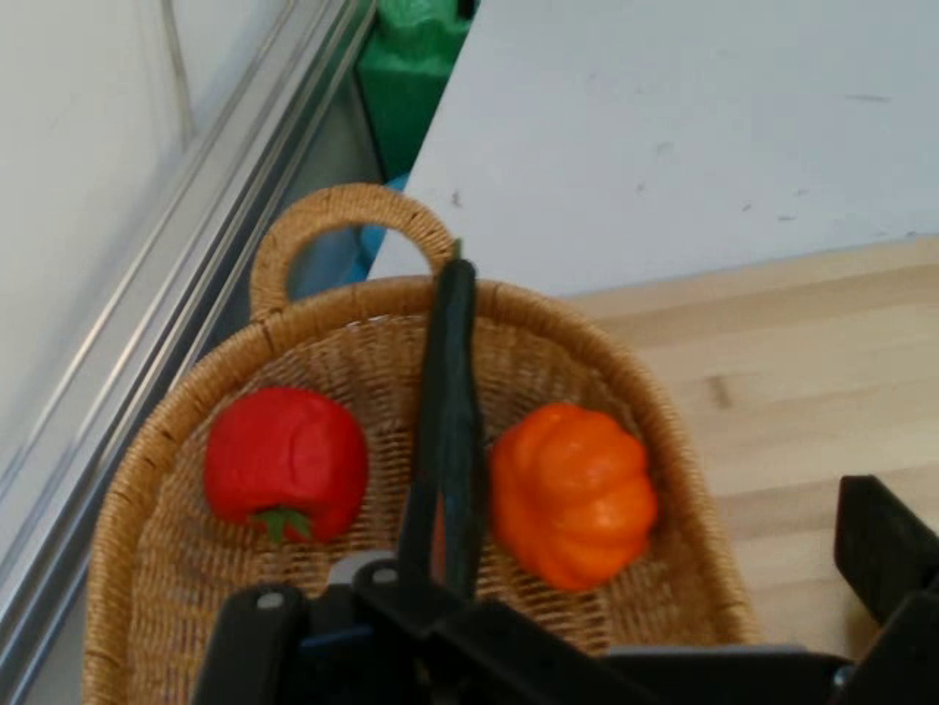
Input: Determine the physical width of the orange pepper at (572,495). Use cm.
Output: It measures about 7.7 centimetres.
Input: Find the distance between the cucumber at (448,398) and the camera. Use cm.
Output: Its depth is about 39.7 centimetres.
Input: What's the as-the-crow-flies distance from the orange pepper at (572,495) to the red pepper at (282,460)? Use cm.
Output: roughly 13.0 centimetres
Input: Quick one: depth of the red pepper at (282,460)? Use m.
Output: The camera is 0.396 metres from the red pepper at (282,460).
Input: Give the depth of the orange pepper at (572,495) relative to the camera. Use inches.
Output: Estimated at 14.4 inches.
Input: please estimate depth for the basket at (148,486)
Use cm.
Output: That's 40.8 centimetres.
